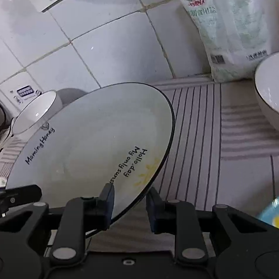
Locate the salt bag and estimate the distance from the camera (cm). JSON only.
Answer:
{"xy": [228, 27], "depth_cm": 22.2}

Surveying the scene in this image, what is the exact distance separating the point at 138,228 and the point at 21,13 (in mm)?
401

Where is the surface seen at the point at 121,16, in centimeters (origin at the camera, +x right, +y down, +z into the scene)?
(-2.6, -18.8, 29.5)

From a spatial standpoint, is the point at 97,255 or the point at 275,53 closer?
the point at 97,255

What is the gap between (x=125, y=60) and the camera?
0.361 meters

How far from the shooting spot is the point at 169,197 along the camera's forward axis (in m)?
0.213

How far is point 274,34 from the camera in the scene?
0.246 metres

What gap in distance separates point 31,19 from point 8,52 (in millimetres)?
119

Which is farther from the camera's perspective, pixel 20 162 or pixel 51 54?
pixel 51 54

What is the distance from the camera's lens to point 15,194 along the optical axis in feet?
0.548

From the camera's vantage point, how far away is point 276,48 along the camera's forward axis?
0.854 feet

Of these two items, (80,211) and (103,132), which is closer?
(80,211)

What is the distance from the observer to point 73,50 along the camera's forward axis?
1.193ft

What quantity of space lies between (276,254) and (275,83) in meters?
0.202

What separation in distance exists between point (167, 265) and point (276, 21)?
328 mm

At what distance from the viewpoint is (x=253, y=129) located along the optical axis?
0.220m

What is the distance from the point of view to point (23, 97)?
0.503m

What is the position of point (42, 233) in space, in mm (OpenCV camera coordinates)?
(-38, 37, 74)
